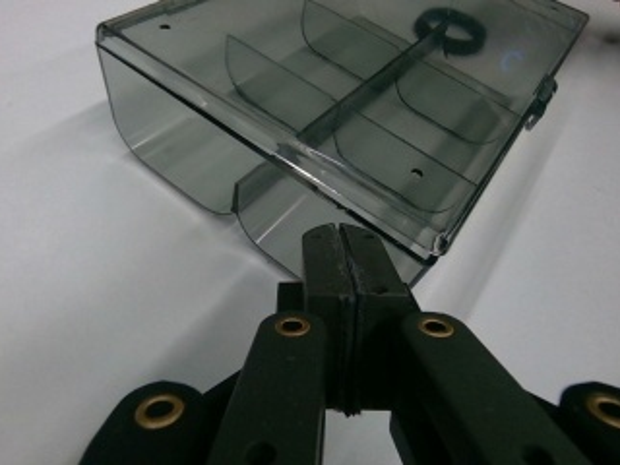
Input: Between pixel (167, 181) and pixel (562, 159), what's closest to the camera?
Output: pixel (167, 181)
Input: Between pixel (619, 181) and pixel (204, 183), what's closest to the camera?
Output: pixel (204, 183)
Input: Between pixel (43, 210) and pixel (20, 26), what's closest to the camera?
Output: pixel (43, 210)
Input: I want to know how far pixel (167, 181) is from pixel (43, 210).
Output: 4.4 centimetres
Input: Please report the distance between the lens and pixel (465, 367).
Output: 6.0 centimetres
